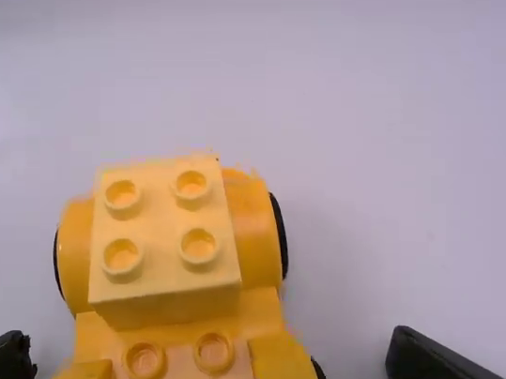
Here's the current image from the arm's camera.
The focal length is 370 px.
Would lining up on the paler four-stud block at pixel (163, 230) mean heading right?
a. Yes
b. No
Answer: b
